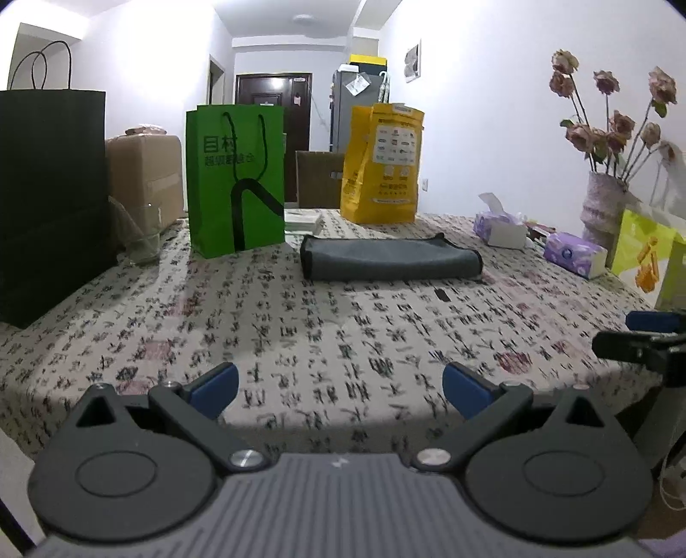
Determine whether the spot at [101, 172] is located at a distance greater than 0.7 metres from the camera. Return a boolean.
false
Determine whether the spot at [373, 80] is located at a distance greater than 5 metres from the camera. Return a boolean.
false
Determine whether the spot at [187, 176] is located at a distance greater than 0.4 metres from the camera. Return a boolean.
true
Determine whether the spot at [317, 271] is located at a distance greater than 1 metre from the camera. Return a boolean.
false
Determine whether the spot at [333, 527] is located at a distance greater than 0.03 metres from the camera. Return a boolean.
true
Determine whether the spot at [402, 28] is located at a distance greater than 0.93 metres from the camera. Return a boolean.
true
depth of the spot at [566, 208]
0.884 metres
